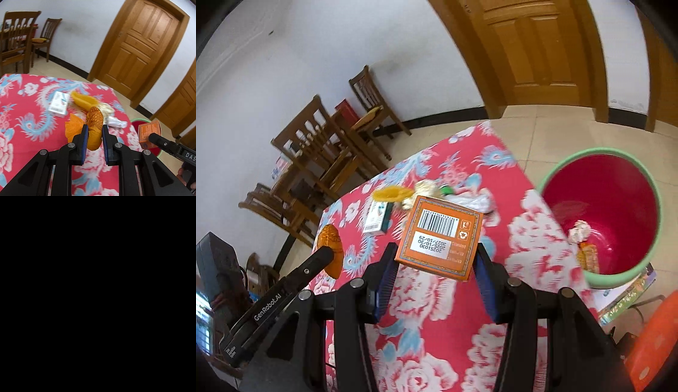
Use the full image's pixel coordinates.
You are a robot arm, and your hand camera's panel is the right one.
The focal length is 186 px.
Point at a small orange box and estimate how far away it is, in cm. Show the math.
Position in the image: (442, 237)
Endpoints: (404, 227), (476, 248)
Size in the image = √((476 − 404)² + (248 − 227)²) = 75 px
Real size ≈ 4.4 cm
Distance = focal length × real size / size in the image = 186 × 4.4 / 75 = 10.9 cm
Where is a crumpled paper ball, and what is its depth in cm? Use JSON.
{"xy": [579, 230], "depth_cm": 35.4}
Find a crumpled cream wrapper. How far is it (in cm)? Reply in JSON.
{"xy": [426, 187], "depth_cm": 26.6}
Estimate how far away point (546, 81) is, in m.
0.995
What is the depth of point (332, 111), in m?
2.293
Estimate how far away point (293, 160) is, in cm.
87.1
